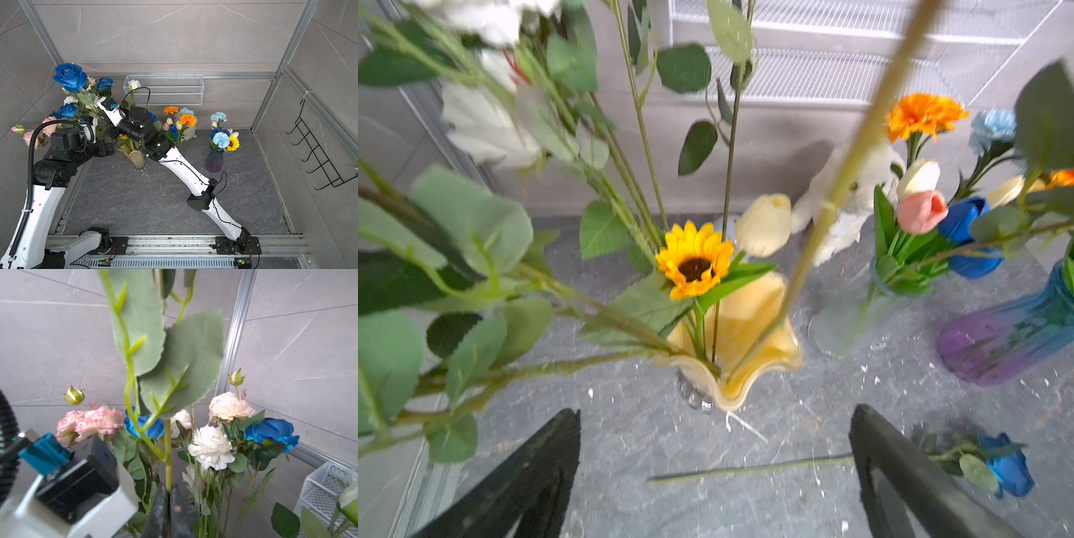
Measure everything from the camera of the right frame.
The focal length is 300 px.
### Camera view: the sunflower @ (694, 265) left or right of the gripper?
left

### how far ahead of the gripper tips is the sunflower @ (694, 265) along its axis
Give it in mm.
about 172 mm

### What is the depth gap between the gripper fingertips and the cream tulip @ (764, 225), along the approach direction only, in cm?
about 12 cm

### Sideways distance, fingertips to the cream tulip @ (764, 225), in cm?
3 cm right

